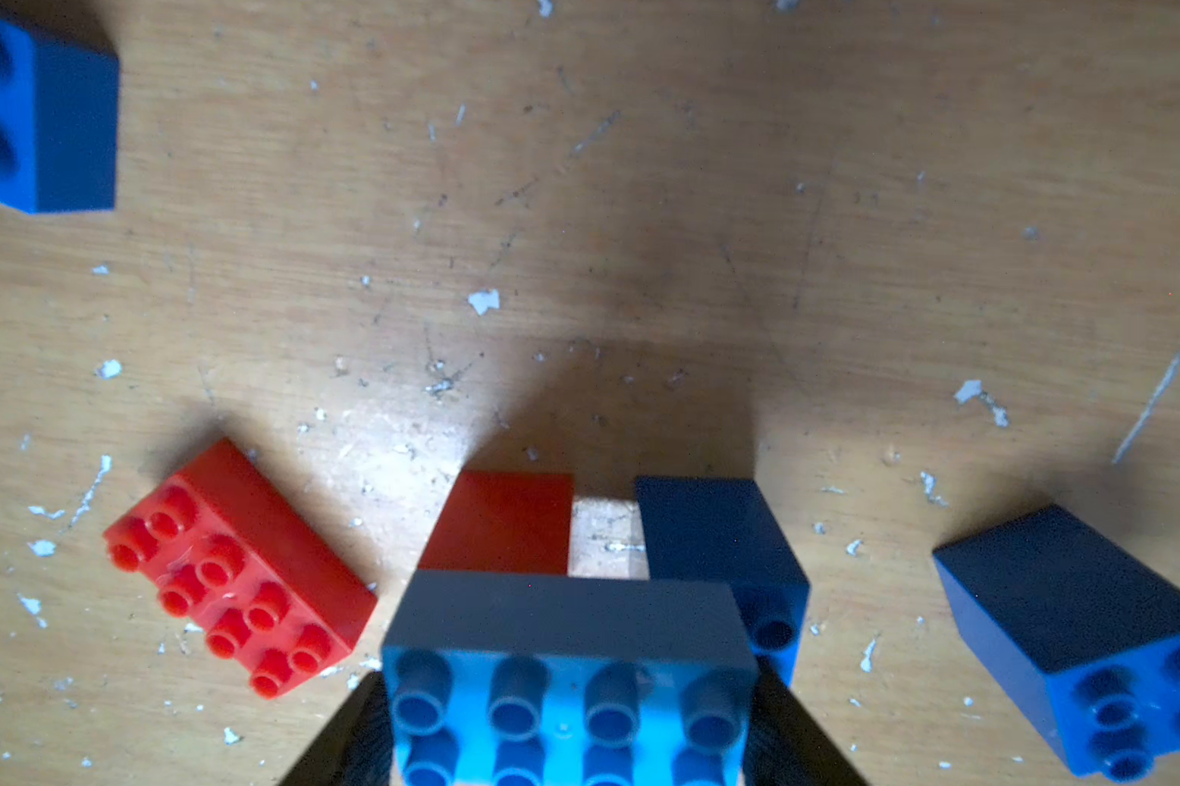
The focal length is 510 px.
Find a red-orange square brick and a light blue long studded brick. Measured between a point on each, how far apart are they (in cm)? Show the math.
Red-orange square brick: at (243, 570), depth ≈ 13.3 cm
Light blue long studded brick: at (557, 684), depth ≈ 7.7 cm
Offset across the image ≈ 8.1 cm
Depth offset = 13.3 - 7.7 = 5.6 cm
Total distance = √(offset across the image² + depth offset²) = √(8.1² + 5.6²) = 9.8 cm
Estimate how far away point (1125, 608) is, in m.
0.107
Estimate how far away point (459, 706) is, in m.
0.079
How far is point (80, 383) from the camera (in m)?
0.138
